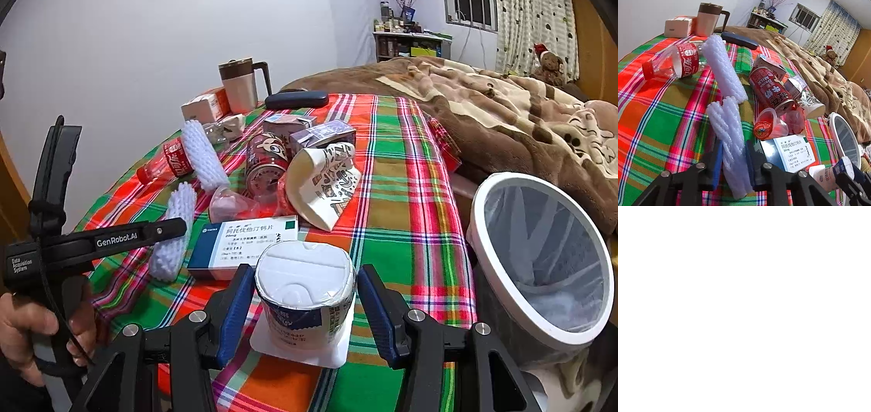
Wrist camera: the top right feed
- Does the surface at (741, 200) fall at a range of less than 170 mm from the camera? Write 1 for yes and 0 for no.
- 1
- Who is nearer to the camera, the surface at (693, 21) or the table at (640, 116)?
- The table at (640, 116) is in front.
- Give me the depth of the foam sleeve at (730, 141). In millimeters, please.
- Its depth is about 112 mm.
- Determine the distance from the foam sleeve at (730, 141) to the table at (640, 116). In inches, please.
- Estimated: 4.9 in.
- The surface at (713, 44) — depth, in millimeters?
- About 149 mm from the camera.
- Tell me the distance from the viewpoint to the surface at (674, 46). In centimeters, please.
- 14.7 cm.
